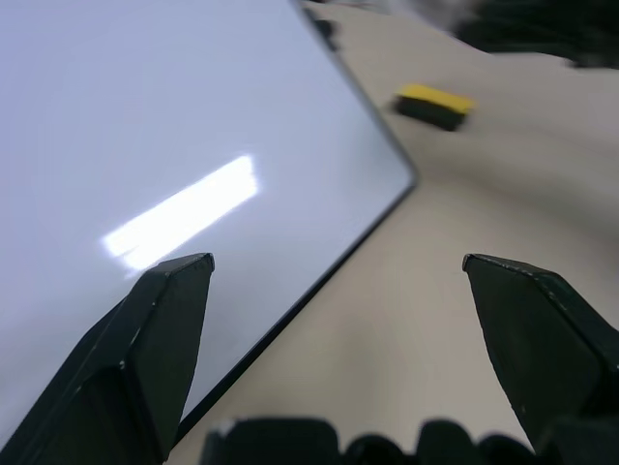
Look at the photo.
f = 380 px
the eraser at column 434, row 105 z distance from camera (mm): 347
depth order pixel column 616, row 337 vs pixel column 300, row 349 - farther: pixel column 300, row 349
distance camera to pixel column 340, row 273 (mm): 215
camera-to-pixel column 231, row 156 distance (mm): 189
pixel column 435, row 113 vs pixel column 305, row 302 nearer camera: pixel column 305, row 302
camera depth of pixel column 190, row 195 (mm): 170
